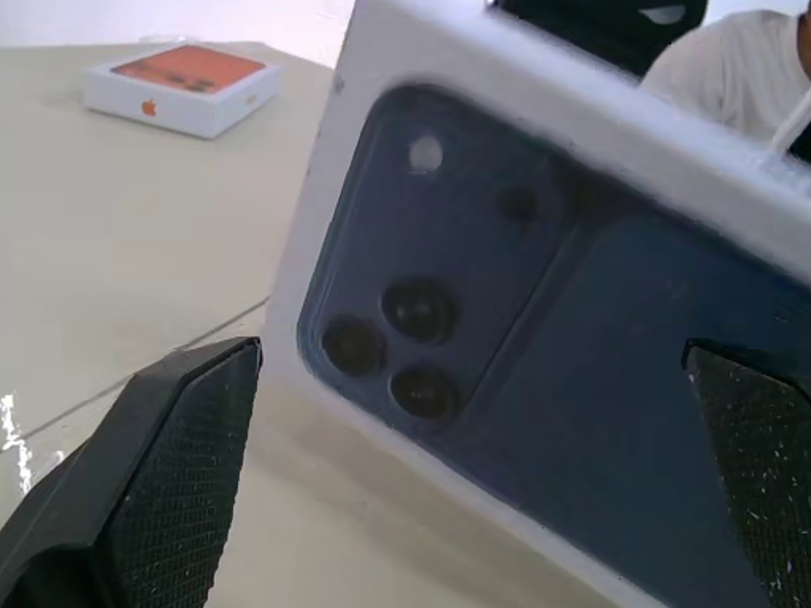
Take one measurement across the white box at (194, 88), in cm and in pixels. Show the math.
Real size ≈ 13.6 cm
Opposite edges: (100, 66), (260, 104)
Size in the image = √((260 - 100)² + (104 - 66)²) = 164 px
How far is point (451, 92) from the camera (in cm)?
11.9
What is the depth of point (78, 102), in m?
0.473
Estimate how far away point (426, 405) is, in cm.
14.7
